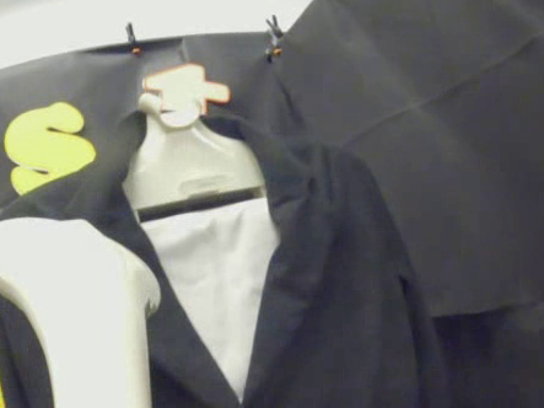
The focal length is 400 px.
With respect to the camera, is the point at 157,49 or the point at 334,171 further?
the point at 157,49

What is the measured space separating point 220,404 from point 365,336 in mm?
152

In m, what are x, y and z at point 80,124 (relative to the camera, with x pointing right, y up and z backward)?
(-0.393, 0.214, -0.777)

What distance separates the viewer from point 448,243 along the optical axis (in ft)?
1.97

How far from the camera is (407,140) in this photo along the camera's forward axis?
2.171ft

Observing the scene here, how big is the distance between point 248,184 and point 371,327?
0.19 m

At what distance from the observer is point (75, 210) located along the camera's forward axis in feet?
0.99

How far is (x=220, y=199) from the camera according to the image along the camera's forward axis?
35.6 centimetres

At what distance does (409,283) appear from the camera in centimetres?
39.7

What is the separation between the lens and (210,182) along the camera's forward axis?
358mm

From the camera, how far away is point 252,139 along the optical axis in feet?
1.27

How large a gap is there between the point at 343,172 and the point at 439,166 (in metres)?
0.29

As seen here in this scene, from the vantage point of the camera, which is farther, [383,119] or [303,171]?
[383,119]

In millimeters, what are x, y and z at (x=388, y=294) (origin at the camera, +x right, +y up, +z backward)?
(118, -90, -366)

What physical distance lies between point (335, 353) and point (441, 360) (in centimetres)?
16.9

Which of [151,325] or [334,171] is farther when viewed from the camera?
[334,171]

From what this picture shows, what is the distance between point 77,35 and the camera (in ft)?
2.88
